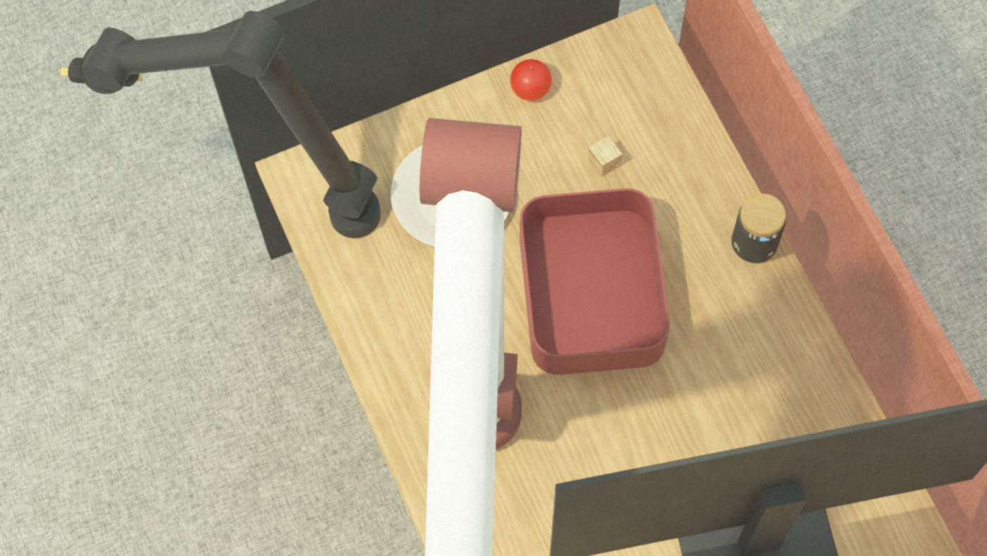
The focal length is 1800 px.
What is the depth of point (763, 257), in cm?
275.9
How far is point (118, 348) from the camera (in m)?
3.452
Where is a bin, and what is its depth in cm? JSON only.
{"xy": [593, 281], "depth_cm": 276.9}
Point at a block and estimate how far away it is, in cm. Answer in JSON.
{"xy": [605, 156], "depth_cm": 280.8}
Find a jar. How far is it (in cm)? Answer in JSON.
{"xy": [758, 228], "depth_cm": 268.2}
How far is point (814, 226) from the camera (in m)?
2.864
